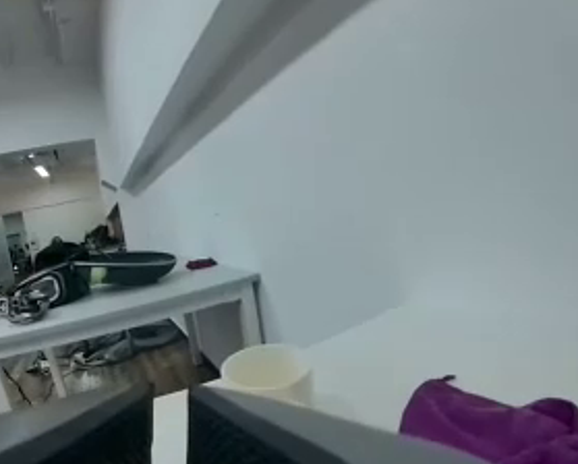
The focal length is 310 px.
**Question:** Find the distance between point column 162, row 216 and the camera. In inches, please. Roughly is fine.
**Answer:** 83 inches

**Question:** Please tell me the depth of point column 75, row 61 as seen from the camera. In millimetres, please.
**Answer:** 2704 millimetres

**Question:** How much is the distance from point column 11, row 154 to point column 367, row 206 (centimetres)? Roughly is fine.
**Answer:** 362 centimetres

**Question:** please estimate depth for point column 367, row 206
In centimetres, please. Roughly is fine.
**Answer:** 66 centimetres

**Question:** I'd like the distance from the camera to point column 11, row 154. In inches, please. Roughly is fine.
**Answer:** 95 inches

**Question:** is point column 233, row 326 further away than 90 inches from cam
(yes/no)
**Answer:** No

